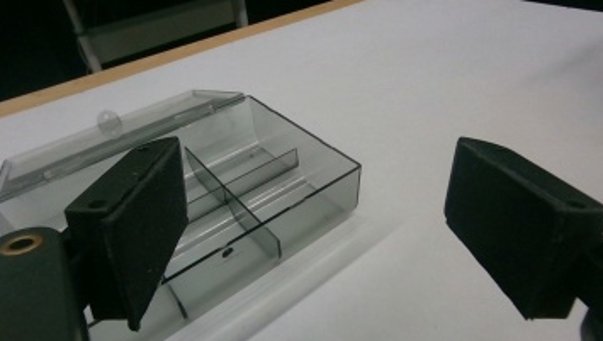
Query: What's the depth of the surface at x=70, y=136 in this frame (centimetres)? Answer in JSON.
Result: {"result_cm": 34.1}
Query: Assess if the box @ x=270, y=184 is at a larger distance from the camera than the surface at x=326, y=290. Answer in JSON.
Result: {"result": true}
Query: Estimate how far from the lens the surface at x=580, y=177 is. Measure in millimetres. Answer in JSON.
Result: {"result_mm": 263}
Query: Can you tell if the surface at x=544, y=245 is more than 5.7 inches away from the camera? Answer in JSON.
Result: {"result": false}
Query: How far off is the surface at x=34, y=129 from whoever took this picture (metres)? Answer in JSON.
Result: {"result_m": 0.363}
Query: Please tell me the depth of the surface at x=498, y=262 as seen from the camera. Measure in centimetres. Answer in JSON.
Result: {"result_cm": 9.1}
